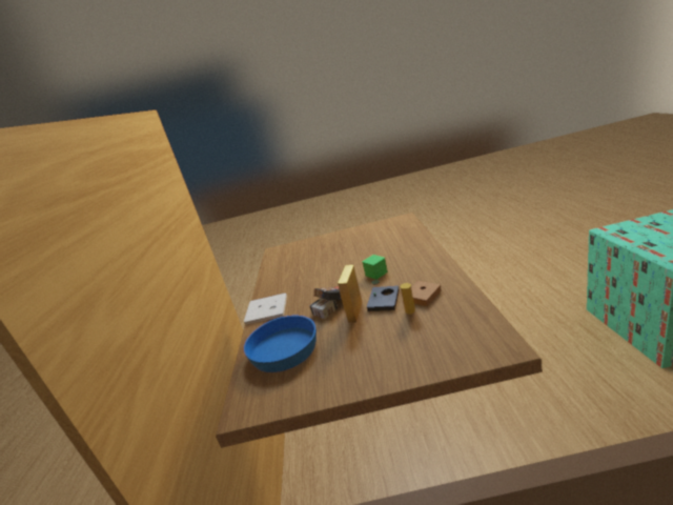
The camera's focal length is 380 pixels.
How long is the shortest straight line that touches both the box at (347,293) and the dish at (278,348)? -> 68 mm
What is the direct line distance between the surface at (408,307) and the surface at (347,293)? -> 128 mm
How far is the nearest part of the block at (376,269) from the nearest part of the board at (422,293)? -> 115 mm
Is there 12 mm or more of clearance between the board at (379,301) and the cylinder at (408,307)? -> Yes
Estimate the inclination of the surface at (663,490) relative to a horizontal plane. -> 90°
